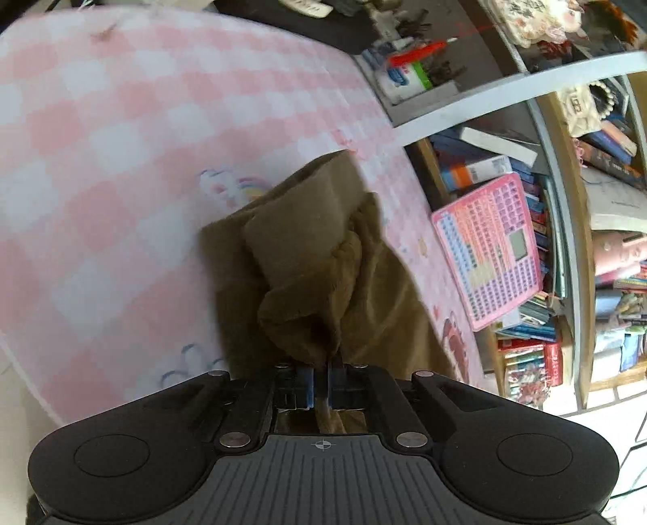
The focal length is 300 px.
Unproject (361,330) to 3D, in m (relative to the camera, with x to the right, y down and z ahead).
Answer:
(0.019, 0.026, 0.154)

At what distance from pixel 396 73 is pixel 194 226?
0.556m

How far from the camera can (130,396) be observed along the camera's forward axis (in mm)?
95

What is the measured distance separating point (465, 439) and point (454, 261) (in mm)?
556

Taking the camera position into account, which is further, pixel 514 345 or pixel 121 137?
pixel 514 345

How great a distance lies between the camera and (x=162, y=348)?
11.3 cm

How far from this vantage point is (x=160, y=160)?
0.129 metres

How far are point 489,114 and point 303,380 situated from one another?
0.833 m

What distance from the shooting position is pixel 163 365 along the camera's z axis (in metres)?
0.111

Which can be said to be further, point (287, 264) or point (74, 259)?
point (287, 264)

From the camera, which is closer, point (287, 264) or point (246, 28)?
point (287, 264)

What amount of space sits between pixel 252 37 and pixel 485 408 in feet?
1.072

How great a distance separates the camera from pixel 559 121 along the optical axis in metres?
0.378

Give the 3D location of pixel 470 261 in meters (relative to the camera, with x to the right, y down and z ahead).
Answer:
(0.295, -0.035, 0.562)

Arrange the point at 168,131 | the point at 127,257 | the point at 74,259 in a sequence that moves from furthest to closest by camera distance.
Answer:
the point at 168,131, the point at 127,257, the point at 74,259

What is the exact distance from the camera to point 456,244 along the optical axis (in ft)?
1.786

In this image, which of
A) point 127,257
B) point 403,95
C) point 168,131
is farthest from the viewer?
point 403,95

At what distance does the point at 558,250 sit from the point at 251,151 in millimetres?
651

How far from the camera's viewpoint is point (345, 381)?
0.103 m

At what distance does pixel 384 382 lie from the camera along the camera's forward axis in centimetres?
9.0

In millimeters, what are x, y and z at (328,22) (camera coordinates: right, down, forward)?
(5, -346, 299)

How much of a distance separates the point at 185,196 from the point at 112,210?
41 mm

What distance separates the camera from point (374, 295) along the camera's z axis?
0.561ft
